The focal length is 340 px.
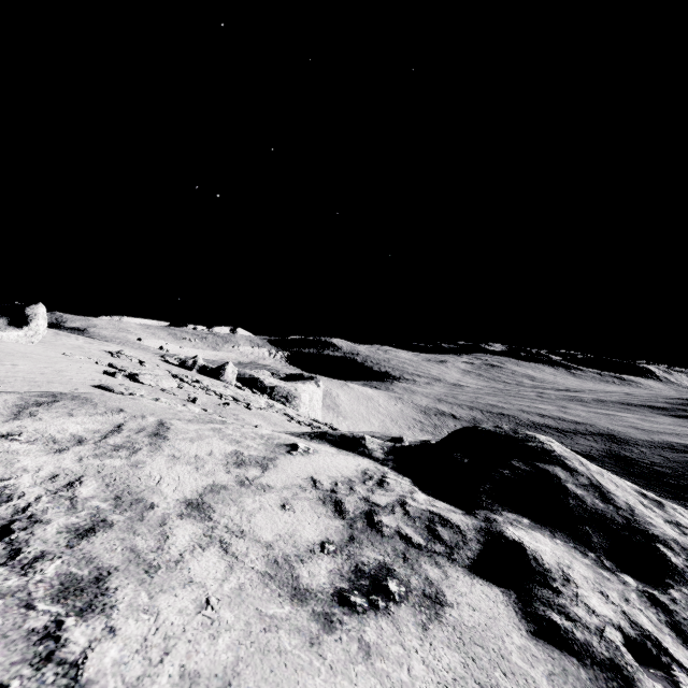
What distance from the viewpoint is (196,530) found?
16.0 ft

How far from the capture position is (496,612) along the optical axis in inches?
185

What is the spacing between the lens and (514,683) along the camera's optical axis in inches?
148

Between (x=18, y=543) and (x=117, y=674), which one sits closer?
(x=117, y=674)

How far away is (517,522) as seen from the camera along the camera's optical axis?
6.80m

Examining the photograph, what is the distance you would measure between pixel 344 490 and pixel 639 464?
3860 inches

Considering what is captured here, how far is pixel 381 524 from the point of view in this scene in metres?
6.00

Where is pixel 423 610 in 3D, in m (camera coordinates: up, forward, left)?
(-3.44, 4.45, -1.02)

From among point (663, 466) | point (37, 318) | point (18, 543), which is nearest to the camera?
point (18, 543)

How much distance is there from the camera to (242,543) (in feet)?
15.9

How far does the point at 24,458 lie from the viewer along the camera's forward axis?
5.55 meters

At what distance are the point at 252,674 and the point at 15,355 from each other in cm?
1863

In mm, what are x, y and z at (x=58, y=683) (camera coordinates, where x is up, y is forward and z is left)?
(-2577, 2613, 2168)

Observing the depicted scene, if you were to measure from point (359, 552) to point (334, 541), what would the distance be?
16.3 inches

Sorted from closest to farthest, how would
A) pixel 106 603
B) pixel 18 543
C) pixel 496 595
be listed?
pixel 106 603, pixel 18 543, pixel 496 595

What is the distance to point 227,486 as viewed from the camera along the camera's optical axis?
245 inches

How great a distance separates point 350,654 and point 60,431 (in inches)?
264

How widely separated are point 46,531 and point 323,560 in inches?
136

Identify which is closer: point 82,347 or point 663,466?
point 82,347

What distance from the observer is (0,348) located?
15586 mm

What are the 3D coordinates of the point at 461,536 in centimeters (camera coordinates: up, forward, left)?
(-343, 611, -209)

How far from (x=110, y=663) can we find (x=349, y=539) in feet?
11.2
